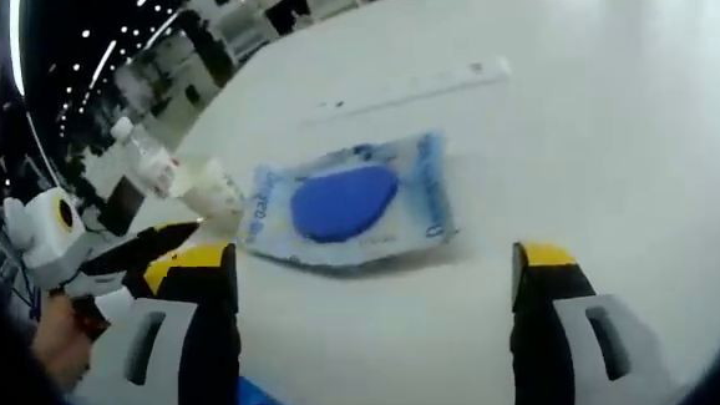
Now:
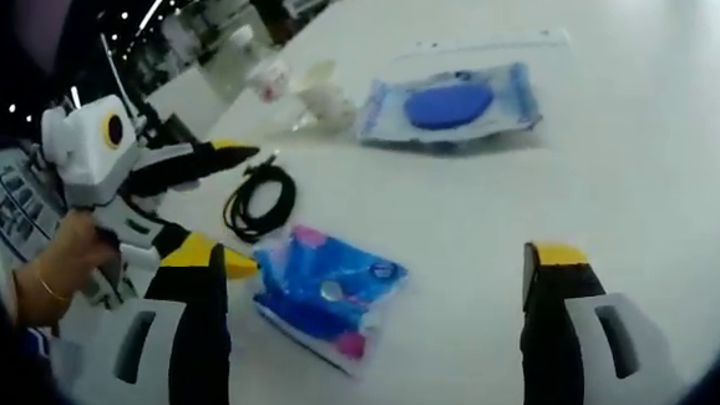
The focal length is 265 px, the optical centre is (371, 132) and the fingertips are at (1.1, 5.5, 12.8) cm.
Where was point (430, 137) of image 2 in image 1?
[314, 256]
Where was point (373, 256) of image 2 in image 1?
[259, 395]
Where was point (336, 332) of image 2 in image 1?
out of view
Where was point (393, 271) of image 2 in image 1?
out of view
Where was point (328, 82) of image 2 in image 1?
[202, 181]
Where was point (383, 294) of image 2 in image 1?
out of view
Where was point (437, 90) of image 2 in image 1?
[331, 177]
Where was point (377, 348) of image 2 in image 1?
out of view
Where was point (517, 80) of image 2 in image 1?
[427, 160]
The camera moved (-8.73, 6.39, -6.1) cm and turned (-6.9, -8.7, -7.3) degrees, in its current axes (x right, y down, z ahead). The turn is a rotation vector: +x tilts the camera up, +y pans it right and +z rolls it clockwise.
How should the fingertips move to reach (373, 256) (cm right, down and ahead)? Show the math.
Match in image 1: (259, 395)
Lens distortion: too large to triangulate
Depth ~ 20.0 cm
Right of the camera ~ 0.2 cm
Down from the camera ~ 10.1 cm
Offset = (right, down, depth) - fingertips = (0.2, 10.1, 20.0) - (1.1, 5.5, 12.8) = (-0.9, 4.6, 7.2) cm
Would the fingertips close on that exact spot? no
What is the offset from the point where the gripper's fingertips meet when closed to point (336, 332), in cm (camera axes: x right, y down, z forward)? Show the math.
Match in image 1: out of view, so can't triangulate
Depth ~ 16.1 cm
Right of the camera ~ -2.6 cm
Down from the camera ~ 15.5 cm
Offset = (right, down, depth) - fingertips = (-2.6, 15.5, 16.1) - (1.1, 5.5, 12.8) = (-3.7, 10.0, 3.3) cm
Would the fingertips close on that exact spot? no
